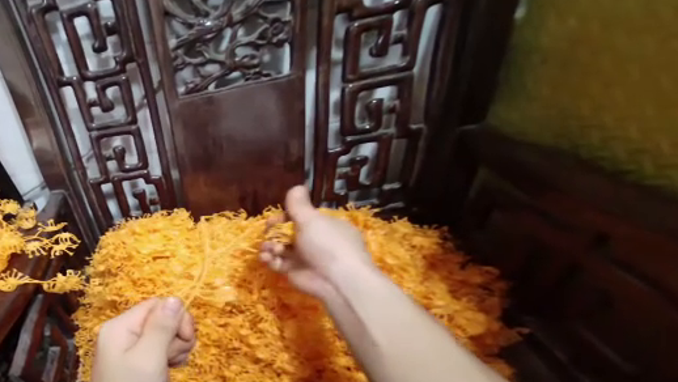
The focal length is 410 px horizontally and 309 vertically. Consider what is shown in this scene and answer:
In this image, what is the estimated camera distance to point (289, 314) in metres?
0.493

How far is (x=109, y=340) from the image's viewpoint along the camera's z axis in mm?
227

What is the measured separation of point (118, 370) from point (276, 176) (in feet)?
1.628

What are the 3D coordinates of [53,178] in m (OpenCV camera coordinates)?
(-0.390, -0.053, 0.553)

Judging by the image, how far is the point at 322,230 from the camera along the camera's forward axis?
0.391 m

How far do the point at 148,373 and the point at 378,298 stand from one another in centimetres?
19.3

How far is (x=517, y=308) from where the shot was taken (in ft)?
2.150

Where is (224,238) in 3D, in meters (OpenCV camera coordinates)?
(-0.122, 0.069, 0.542)

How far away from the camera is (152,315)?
248 millimetres

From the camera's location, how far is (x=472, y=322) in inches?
21.94

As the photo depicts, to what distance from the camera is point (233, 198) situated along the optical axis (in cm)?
66.9

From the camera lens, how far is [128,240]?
51.6cm

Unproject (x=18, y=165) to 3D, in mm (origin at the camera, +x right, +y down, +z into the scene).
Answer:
(-500, -93, 606)

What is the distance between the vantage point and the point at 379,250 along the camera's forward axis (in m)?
0.582
